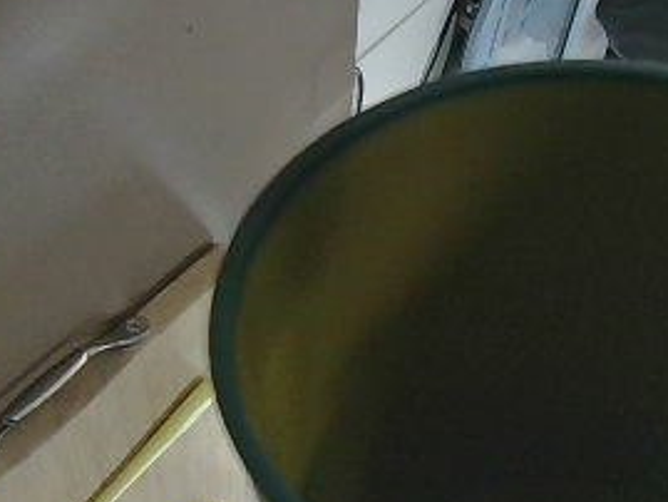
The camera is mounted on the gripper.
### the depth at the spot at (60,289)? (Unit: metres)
0.508 m.

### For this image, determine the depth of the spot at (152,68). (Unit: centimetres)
47.4 cm.

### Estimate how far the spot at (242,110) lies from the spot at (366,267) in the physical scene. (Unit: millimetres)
407 mm.

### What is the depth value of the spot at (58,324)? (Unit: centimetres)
52.1 cm.

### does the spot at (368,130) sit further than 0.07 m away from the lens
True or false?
True.

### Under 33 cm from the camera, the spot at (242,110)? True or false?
False.

